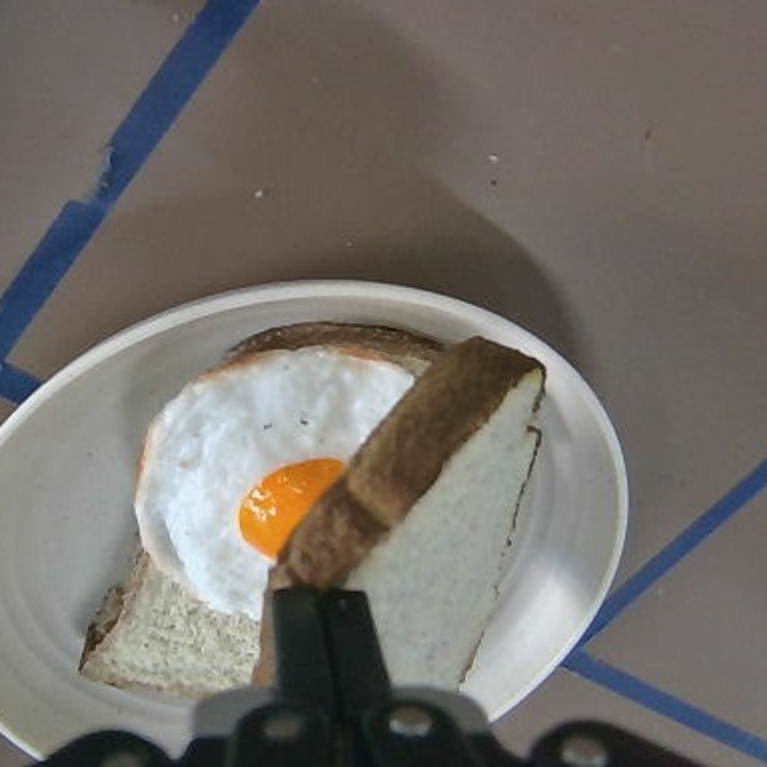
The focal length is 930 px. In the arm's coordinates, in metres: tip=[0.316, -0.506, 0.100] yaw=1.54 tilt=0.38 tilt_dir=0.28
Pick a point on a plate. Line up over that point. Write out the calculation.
Plate: at (38, 526)
Where the gripper would land: (256, 396)
Error right in the picture ~ -0.061 m
Error up in the picture ~ -0.047 m
Picture right, in the arm's axes = (cos(yaw), sin(yaw)) = (cos(1.54), sin(1.54)) = (0.031, 1.000)
Picture up, in the arm's axes = (-sin(yaw), cos(yaw)) = (-1.000, 0.031)
Move = error right * picture right + error up * picture up = -0.061 * (0.031, 1.000) + (-0.047) * (-1.000, 0.031) = (0.045, -0.062) m
New position = tip + move = (0.316, -0.506) + (0.045, -0.062) = (0.361, -0.568) m
Length of the move = sqrt(0.045**2 + (-0.062)**2) = 0.077 m
Lined up before moving (within 0.02 m)? 0.077 >= 0.02, so no
